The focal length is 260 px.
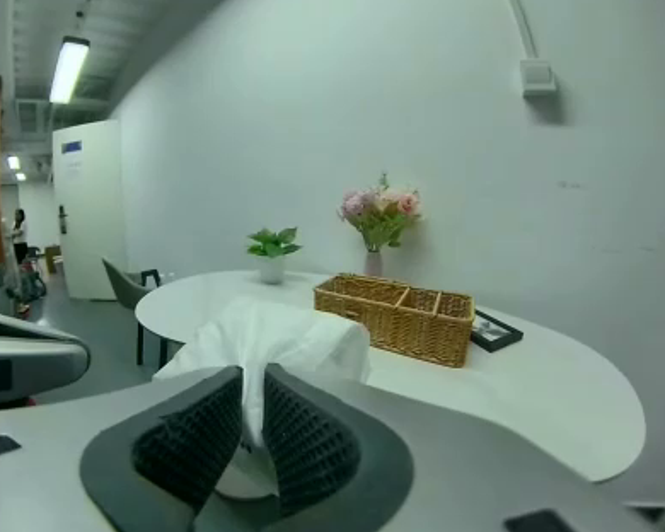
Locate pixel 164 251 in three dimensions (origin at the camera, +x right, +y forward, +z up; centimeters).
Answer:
(-121.3, 161.1, 8.6)

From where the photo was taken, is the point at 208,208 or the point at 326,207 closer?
the point at 326,207

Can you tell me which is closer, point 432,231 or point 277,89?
point 432,231

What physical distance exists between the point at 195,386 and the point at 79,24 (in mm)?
2699

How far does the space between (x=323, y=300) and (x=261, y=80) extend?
993 millimetres

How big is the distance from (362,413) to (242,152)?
121.3 centimetres

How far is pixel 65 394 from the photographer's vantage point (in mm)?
873

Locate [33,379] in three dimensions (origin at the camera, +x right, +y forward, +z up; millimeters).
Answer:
(-161, 78, -74)

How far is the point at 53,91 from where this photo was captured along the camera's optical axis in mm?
1092

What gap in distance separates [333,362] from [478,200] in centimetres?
74.6

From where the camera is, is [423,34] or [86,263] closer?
[423,34]

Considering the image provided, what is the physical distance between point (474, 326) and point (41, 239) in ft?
17.73

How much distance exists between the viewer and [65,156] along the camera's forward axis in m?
1.62

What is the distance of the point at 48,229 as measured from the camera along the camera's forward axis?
2512 millimetres

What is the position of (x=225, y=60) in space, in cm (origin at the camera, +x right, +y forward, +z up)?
(-48.0, 99.5, 105.6)

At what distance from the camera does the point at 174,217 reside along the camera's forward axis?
1.46m

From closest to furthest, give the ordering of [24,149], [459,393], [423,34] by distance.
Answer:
[459,393] → [423,34] → [24,149]

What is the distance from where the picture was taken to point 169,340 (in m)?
0.47

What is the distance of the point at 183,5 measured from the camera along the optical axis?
1.04 meters

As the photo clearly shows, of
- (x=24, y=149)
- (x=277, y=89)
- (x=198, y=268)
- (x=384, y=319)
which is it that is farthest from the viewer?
(x=24, y=149)

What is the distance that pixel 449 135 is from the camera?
70.1 centimetres

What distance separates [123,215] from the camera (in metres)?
1.99

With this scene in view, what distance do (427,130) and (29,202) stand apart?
5.44m
